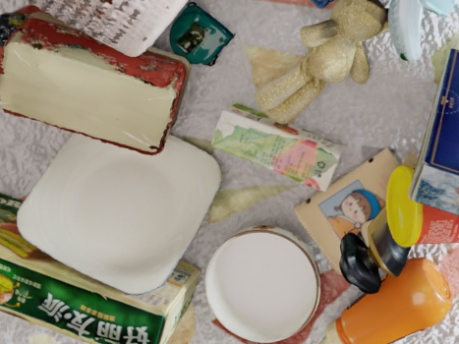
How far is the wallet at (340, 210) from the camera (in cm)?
89.7
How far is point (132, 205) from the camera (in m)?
0.87
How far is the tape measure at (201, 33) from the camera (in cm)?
89.6
